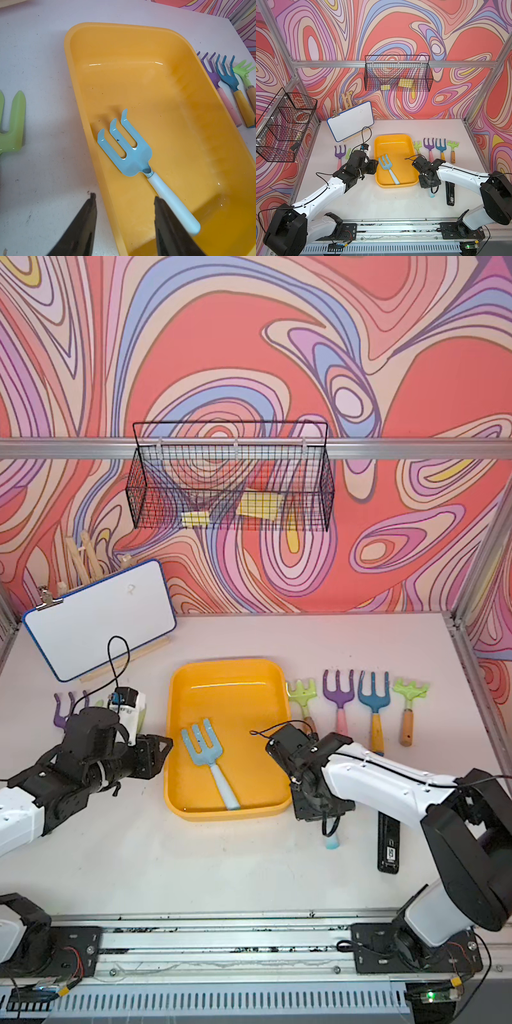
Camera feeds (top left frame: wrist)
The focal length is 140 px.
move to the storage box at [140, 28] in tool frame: 2.9 cm right / 11.9 cm up / 23.9 cm forward
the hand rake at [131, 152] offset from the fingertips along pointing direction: 13.1 cm
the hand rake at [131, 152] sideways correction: 1.3 cm right
